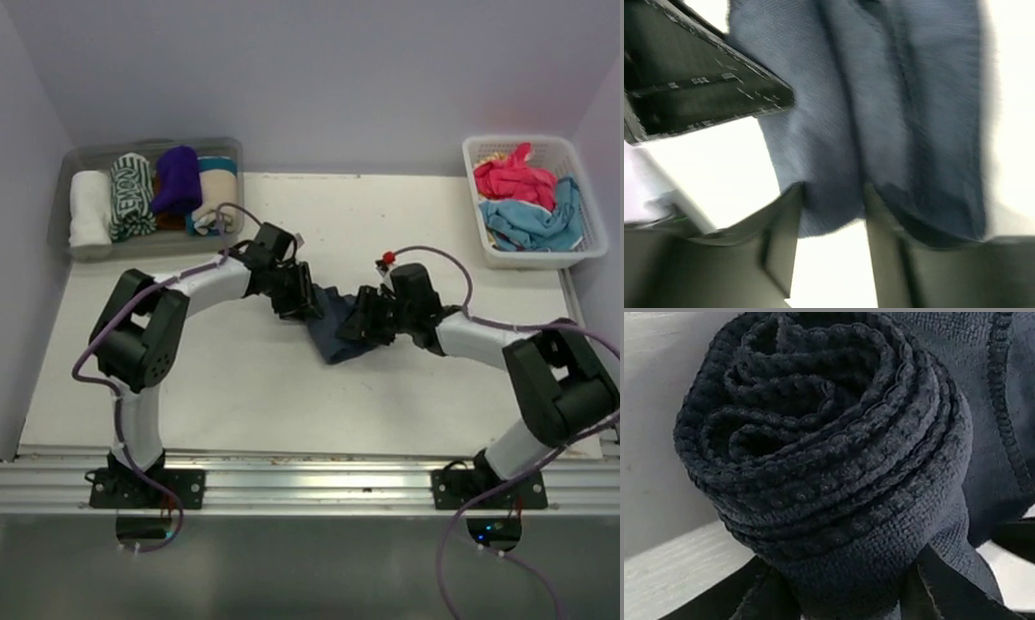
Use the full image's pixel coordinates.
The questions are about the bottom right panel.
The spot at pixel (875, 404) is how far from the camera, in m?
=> About 0.101 m.
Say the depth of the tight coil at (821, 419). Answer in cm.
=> About 10.5 cm.
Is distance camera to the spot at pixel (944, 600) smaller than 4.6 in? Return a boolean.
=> True
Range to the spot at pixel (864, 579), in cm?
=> About 11.3 cm.
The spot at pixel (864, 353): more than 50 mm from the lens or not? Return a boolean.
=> True
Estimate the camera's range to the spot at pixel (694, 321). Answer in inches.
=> About 4.7 in.
